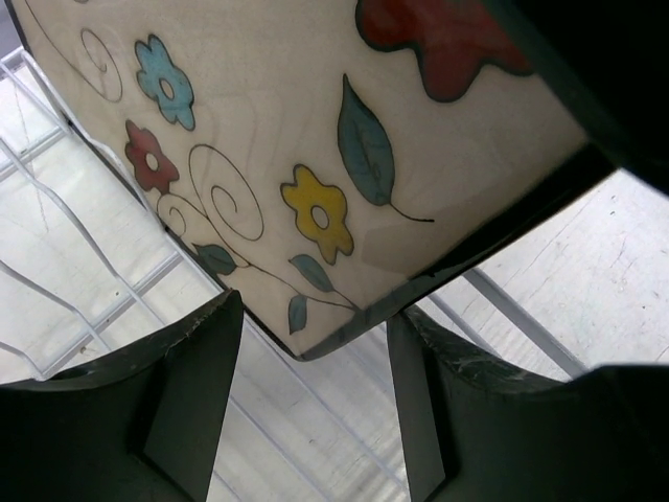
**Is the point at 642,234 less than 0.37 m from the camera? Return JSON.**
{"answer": true}

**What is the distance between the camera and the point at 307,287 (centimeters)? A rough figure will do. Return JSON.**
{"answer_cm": 15}

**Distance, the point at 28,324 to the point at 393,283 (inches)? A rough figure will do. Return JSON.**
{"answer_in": 8}

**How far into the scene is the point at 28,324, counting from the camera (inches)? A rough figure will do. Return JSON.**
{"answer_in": 9}

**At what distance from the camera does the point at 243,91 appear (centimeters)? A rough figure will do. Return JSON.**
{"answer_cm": 11}

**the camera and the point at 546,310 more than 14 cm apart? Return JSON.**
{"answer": true}

